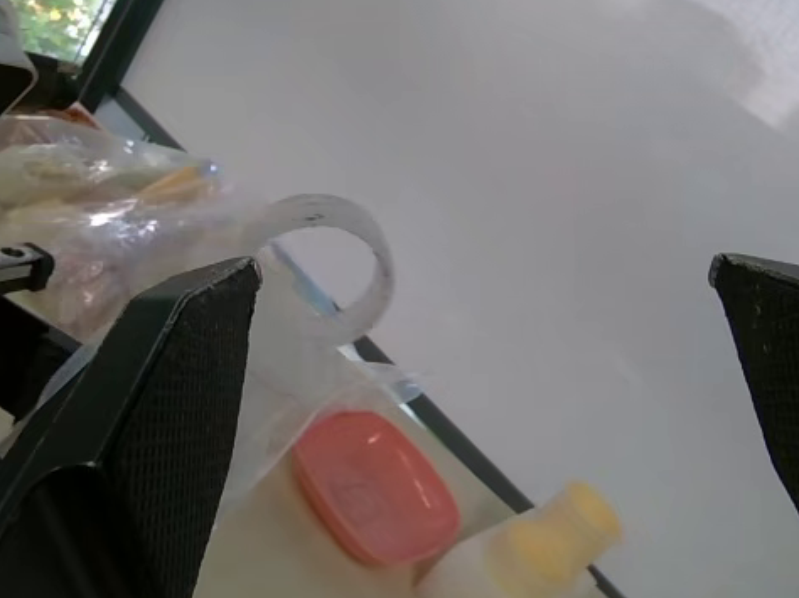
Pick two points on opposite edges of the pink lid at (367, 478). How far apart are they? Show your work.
Actual size: about 12.8 cm
Endpoints: (325, 416), (420, 558)
Size in the image = sqrt((420 - 325)^2 + (558 - 416)^2) = 171 px
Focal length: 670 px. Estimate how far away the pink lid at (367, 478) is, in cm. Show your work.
Depth = focal length * actual size / size in the image = 670 * 12.8 / 171 = 50.2 cm
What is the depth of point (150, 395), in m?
0.07
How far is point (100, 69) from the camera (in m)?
0.88
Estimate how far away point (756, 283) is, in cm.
9.1
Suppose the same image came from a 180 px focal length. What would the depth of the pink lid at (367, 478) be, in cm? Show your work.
Depth = focal length * actual size / size in the image = 180 * 12.8 / 171 = 13.5 cm
